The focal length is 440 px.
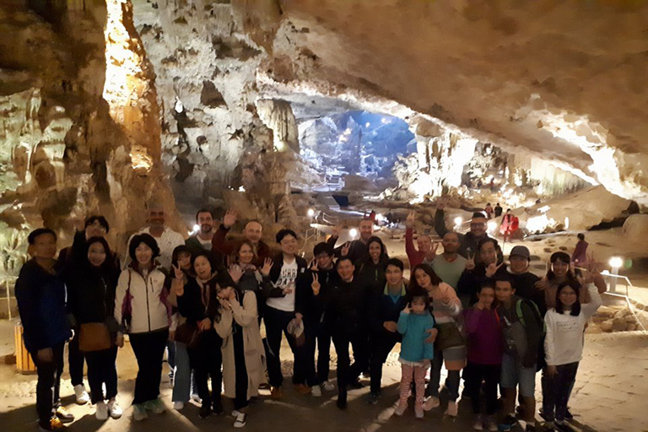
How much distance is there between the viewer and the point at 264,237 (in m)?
14.8

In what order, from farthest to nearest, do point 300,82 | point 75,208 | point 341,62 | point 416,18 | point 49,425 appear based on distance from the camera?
1. point 300,82
2. point 341,62
3. point 416,18
4. point 75,208
5. point 49,425

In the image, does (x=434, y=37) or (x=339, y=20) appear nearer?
(x=434, y=37)

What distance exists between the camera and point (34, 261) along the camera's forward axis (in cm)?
350

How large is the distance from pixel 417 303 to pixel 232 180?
578 inches

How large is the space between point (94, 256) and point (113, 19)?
7.64 meters

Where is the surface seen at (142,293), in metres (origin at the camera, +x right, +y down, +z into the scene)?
(-1.56, 0.66, 3.80)

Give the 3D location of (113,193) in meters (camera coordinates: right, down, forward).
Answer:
(-3.85, -0.41, 8.12)

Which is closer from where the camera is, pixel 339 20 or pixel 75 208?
pixel 75 208

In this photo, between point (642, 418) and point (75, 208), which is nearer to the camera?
point (642, 418)

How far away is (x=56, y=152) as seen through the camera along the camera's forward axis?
23.2 ft

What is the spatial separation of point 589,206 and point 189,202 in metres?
15.6

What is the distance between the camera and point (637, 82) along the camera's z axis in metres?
7.38

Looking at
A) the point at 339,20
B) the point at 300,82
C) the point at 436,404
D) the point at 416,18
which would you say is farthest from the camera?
the point at 300,82

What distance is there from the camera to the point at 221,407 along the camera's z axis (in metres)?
4.05

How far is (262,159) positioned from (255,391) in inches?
566

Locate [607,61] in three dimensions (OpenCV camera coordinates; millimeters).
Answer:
(4626, -2523, 7238)

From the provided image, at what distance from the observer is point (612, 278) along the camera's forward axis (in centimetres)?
1002

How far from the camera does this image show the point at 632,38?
21.2 feet

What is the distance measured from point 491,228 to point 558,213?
2781 millimetres

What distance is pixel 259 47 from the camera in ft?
43.5

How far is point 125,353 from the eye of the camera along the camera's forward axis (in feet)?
21.3

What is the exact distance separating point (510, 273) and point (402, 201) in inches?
916
